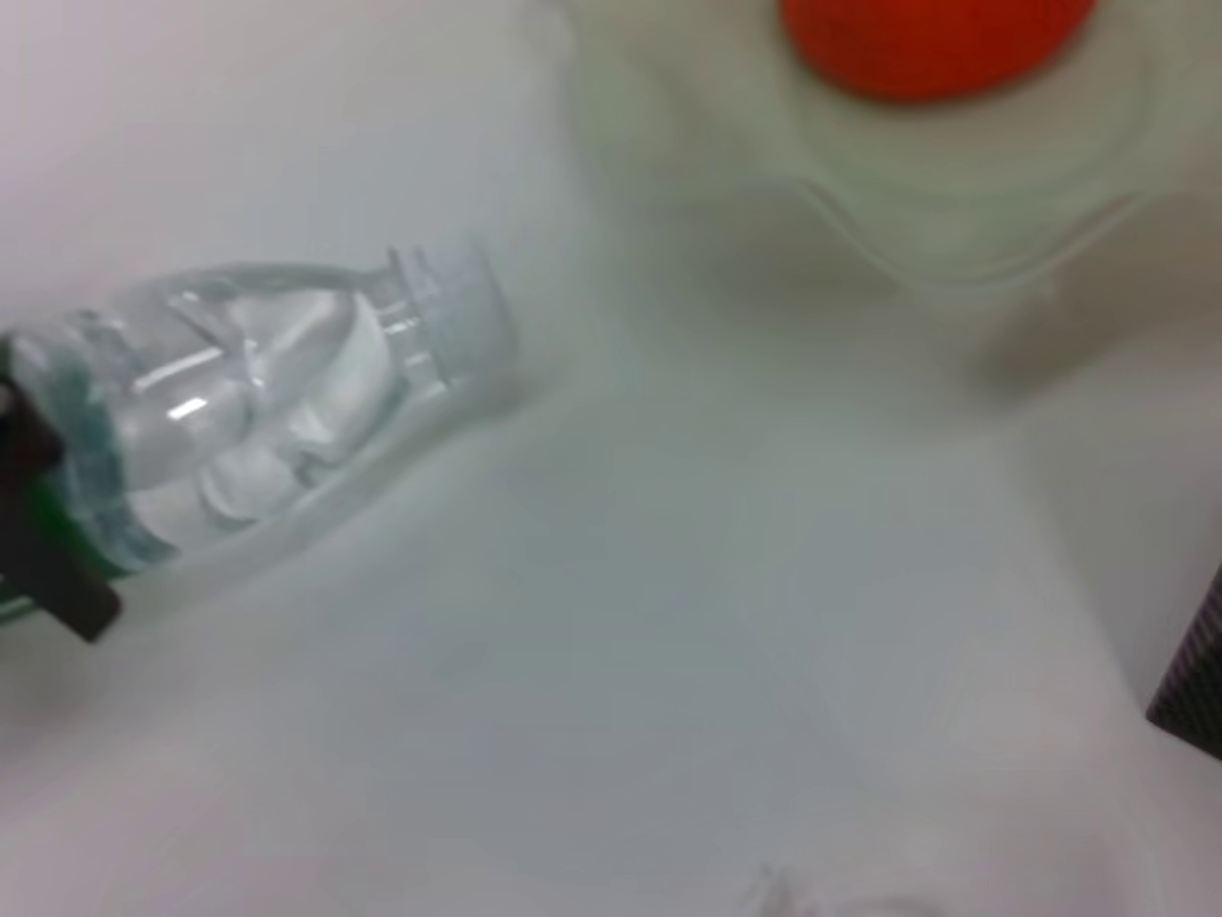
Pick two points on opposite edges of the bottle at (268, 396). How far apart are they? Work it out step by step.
True size: about 5.3 cm
Opposite edges: (222, 268), (305, 496)
Size in pixels = sqrt((305 - 222)^2 + (496 - 268)^2) = 243 px
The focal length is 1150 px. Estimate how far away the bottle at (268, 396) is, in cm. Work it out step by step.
Depth = focal length * true size / size in pixels = 1150 * 5.3 / 243 = 25.1 cm
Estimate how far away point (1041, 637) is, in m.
0.235
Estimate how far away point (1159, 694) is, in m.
0.217
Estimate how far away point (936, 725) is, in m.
0.229
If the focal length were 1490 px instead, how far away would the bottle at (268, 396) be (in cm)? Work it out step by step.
Depth = focal length * true size / size in pixels = 1490 * 5.3 / 243 = 32.5 cm
